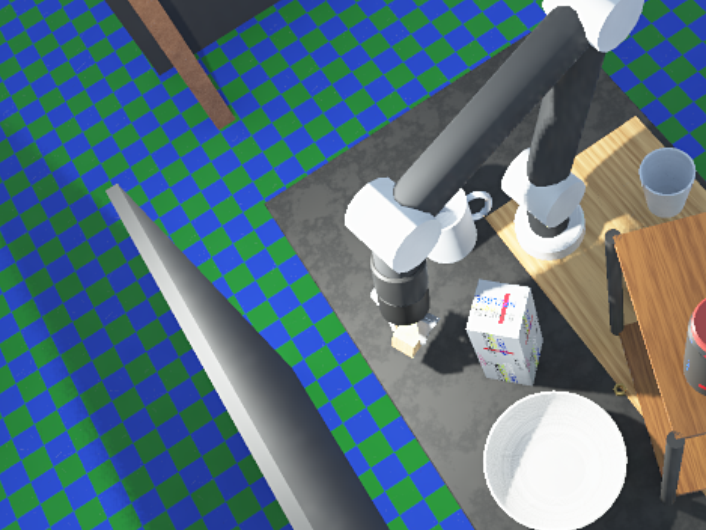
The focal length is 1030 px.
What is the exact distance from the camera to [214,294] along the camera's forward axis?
177.5 centimetres

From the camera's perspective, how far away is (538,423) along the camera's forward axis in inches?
56.39

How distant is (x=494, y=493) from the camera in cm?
136.9

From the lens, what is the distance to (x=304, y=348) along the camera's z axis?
2267 millimetres

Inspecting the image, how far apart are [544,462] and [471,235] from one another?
1.188 ft

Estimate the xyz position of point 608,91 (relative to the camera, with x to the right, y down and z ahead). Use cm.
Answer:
(41.5, -28.3, 164.2)

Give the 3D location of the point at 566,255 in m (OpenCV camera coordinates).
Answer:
(0.323, -0.015, 1.535)

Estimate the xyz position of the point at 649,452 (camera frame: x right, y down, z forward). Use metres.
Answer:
(0.410, 0.260, 1.392)

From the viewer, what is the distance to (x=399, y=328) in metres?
1.447

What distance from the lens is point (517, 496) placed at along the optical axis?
4.586 ft

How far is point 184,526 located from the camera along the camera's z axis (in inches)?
85.36

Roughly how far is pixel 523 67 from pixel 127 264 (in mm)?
1493

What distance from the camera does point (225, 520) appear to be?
7.057 ft

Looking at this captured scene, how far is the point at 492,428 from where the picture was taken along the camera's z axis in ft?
4.599
